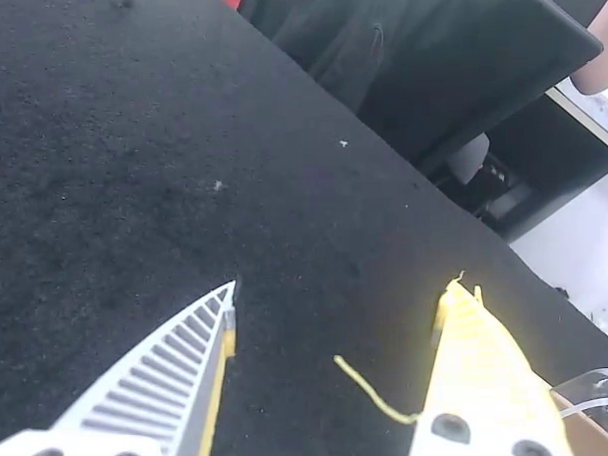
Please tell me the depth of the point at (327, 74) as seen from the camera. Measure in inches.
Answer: About 24.5 inches.
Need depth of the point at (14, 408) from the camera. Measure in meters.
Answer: Somewhere near 0.153 meters.
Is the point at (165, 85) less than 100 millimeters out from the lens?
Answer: nope
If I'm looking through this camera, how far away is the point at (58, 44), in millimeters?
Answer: Close to 279 millimeters.
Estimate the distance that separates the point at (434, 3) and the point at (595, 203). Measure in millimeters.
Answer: Best guess: 1319 millimeters.
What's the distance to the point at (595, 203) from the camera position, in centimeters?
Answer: The point at (595, 203) sits about 155.2 centimeters away.
